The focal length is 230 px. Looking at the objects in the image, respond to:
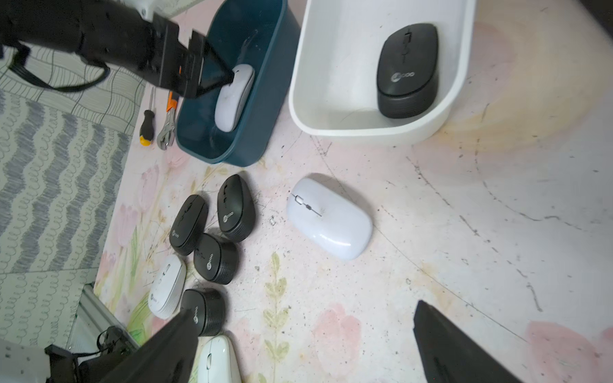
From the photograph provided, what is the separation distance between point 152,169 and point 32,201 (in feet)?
0.891

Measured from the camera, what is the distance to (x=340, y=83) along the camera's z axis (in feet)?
0.974

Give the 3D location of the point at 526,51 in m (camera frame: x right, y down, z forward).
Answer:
(0.196, -0.116, 0.205)

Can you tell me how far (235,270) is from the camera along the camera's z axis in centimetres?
32.7

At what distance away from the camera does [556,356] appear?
168 millimetres

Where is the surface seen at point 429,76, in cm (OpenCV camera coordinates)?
(11.4, -10.0, 21.5)

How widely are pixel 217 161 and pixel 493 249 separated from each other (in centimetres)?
30.5

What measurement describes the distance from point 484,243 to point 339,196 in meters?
0.133

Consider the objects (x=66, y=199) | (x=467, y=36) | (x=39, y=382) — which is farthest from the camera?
(x=66, y=199)

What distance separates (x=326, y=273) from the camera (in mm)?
267

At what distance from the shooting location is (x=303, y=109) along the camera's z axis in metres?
0.264

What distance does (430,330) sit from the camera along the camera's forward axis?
3.32 inches

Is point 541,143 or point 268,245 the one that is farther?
point 268,245

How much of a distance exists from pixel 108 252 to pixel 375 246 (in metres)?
0.659

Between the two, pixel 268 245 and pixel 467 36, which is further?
pixel 268 245

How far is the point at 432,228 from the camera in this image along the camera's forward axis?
0.221 m

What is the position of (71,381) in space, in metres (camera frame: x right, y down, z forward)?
(-0.357, 0.270, 0.347)

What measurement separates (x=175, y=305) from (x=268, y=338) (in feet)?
0.653

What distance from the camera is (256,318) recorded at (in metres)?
0.307

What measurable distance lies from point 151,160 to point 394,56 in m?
0.547

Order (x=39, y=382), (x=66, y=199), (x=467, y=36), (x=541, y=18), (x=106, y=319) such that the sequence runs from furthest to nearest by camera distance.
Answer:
1. (x=66, y=199)
2. (x=106, y=319)
3. (x=39, y=382)
4. (x=541, y=18)
5. (x=467, y=36)

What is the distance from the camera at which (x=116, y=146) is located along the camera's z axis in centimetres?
63.0

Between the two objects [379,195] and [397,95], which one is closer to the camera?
[397,95]
